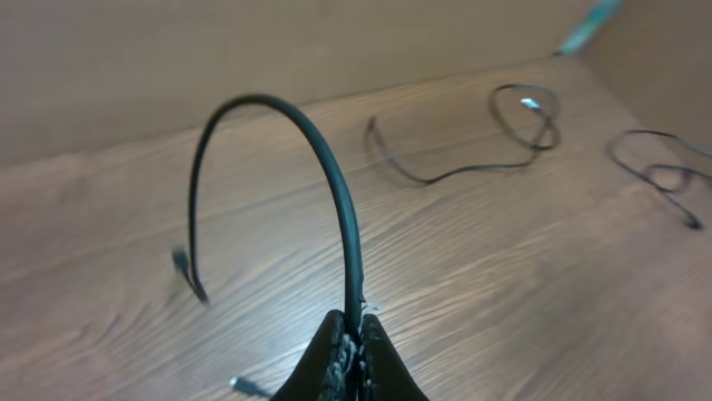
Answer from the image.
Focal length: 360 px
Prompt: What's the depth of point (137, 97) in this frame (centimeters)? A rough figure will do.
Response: 49 cm

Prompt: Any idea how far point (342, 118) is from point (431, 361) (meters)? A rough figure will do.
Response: 0.42 m

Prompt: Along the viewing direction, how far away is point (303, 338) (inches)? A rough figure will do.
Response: 18 in

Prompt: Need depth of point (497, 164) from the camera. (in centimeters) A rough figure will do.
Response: 68 cm

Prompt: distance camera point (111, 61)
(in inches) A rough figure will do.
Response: 17 in

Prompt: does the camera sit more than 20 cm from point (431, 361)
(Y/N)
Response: Y

